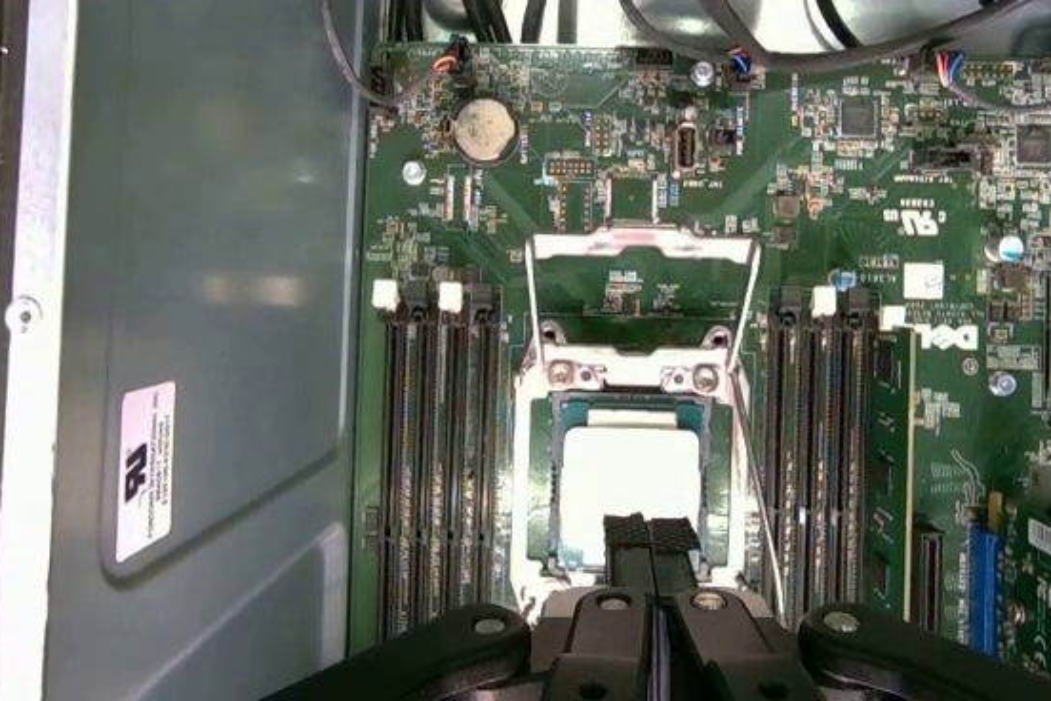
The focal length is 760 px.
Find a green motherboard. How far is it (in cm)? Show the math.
Pixel: (909, 220)
Opposite edges: (360, 347), (1046, 353)
Apparent span = √((1046 - 360)² + (353 - 347)²) = 686 px
Actual span ≈ 22.5 cm
Depth = focal length · actual span / apparent span = 760 · 22.5 / 686 = 24.9 cm
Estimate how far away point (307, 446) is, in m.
0.215
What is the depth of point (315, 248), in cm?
21.8
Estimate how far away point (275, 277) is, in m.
0.192
